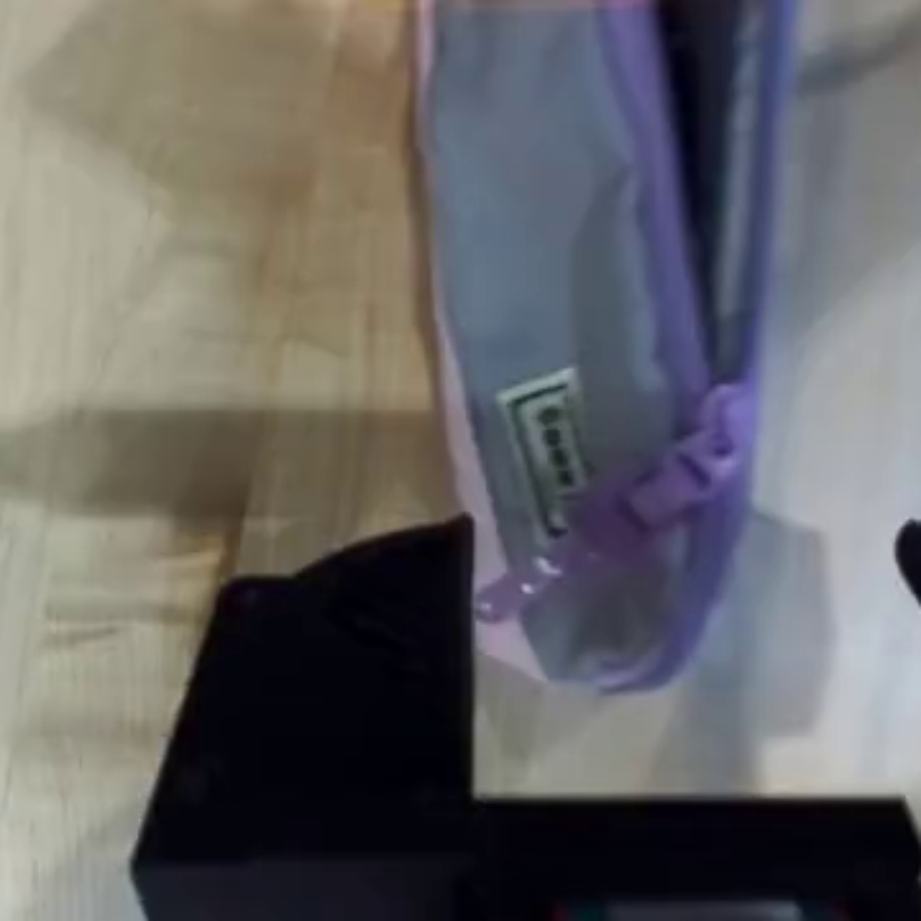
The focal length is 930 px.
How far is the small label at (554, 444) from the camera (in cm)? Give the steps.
Physical span ≈ 2.9 cm
Endpoints: (534, 379), (571, 496)
Apparent span = √((571 − 534)² + (496 − 379)²) = 123 px
Distance = focal length × physical span ÷ apparent span = 930 × 2.9 ÷ 123 = 21.9 cm
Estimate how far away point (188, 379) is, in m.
0.253
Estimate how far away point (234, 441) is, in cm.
25.5
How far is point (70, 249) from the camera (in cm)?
24.8
